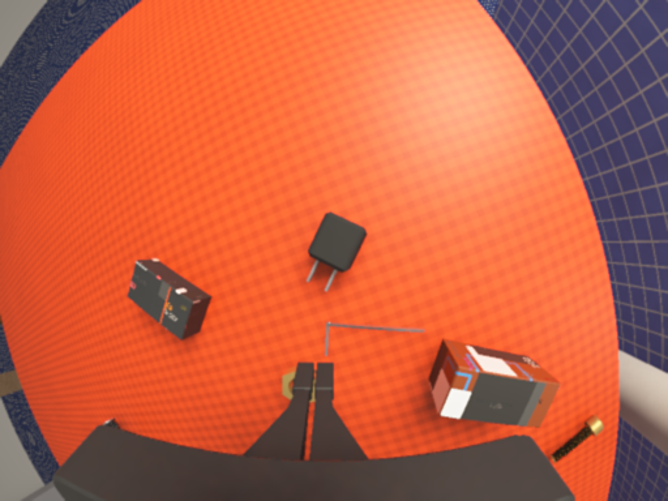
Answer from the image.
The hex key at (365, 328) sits 19.2 centimeters from the camera.
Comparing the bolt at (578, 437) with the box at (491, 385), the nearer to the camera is the box.
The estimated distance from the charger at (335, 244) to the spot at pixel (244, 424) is 17.2 centimeters.
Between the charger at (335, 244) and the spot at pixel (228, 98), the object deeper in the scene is the spot at pixel (228, 98).
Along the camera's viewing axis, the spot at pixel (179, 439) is 22.7 centimeters out.
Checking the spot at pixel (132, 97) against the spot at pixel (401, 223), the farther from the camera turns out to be the spot at pixel (132, 97).
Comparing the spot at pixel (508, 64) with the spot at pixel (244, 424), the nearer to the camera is the spot at pixel (508, 64).
